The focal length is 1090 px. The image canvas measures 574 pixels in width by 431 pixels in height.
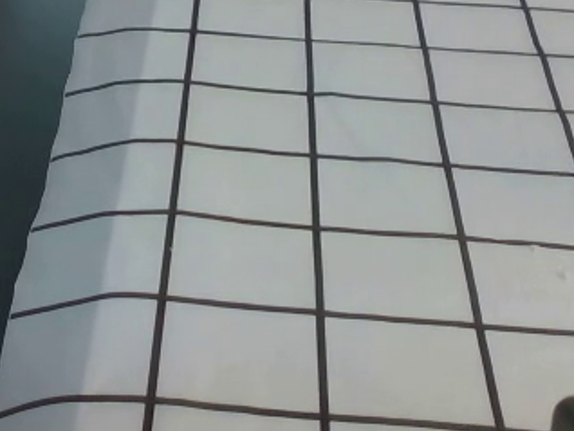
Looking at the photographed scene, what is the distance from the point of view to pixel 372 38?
0.511 meters

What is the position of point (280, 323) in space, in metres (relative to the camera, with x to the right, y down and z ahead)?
(-0.002, 0.037, 0.372)

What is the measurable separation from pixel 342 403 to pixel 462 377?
0.044 m

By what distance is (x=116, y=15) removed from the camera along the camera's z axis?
499 millimetres

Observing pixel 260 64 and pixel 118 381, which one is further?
pixel 260 64

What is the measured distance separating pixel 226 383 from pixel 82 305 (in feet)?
0.189

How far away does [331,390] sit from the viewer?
0.355 m

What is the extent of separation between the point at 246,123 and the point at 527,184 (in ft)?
0.379

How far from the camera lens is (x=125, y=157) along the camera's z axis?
42.5 centimetres

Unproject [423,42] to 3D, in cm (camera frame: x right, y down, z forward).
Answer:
(6.3, -8.0, 51.3)

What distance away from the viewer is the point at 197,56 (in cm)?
47.9

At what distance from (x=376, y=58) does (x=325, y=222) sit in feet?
0.383

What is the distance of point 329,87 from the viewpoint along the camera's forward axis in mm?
478

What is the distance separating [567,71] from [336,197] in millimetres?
150

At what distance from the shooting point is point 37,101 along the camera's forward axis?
2.174 feet

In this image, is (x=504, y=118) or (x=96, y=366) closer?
(x=96, y=366)

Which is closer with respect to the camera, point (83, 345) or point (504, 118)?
point (83, 345)

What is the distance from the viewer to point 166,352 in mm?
356

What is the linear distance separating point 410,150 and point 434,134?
0.017m

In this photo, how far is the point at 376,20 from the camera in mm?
524

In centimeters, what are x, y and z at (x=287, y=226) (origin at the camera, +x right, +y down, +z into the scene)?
(0.0, 0.4, 40.9)
